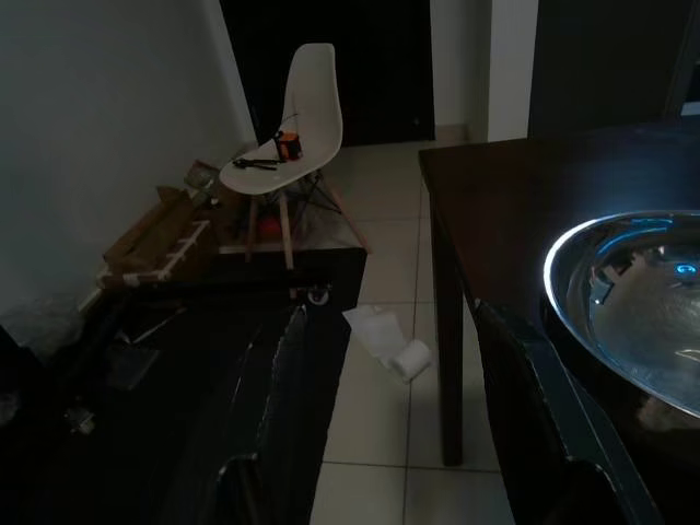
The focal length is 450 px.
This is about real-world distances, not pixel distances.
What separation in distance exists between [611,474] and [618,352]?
0.216 metres

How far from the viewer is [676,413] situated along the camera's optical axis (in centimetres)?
17.1

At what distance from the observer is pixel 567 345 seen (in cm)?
21.4

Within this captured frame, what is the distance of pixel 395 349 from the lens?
3.793 feet

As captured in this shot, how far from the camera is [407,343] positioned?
1.170m

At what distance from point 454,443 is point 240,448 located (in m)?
0.895

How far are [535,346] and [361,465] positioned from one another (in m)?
0.929

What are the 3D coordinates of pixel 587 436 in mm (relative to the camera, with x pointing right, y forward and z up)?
(36, 67, -26)

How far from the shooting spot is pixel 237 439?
0.223ft

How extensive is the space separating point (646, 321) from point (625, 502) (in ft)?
0.777

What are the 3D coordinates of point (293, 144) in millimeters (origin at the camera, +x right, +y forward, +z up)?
(-180, 1374, 366)

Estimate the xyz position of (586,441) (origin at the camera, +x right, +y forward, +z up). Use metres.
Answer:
(0.035, 0.066, -0.027)

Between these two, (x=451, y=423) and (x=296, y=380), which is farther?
(x=451, y=423)

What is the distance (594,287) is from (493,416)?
21.6cm

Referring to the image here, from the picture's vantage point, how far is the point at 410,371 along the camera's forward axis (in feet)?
3.512

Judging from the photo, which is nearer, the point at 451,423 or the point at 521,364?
the point at 521,364

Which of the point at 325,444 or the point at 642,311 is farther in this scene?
the point at 325,444

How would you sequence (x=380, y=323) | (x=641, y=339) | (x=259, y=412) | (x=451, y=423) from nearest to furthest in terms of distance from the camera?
1. (x=259, y=412)
2. (x=641, y=339)
3. (x=451, y=423)
4. (x=380, y=323)

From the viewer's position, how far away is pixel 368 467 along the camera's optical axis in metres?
0.915

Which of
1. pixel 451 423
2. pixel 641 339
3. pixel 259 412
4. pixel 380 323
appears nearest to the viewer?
pixel 259 412

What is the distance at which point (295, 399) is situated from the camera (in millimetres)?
92

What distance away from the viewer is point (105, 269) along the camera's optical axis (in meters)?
1.405

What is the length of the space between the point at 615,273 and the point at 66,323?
132.2 centimetres
